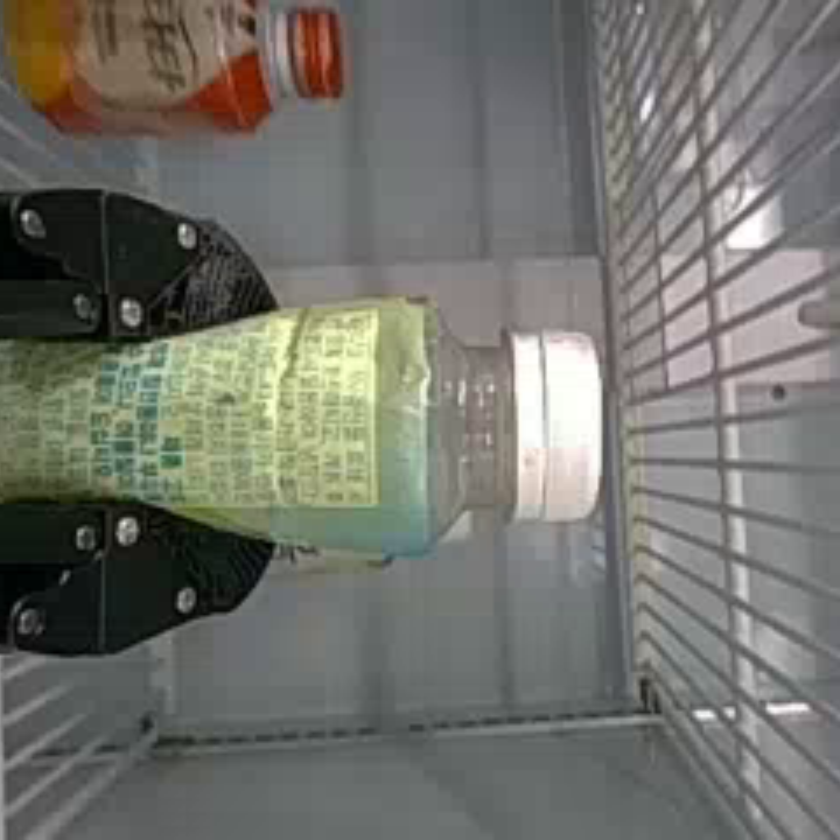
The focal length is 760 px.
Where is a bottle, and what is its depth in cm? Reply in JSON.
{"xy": [127, 64], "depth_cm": 30.0}
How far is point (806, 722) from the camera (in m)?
0.420
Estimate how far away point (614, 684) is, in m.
0.474
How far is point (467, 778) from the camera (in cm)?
36.5
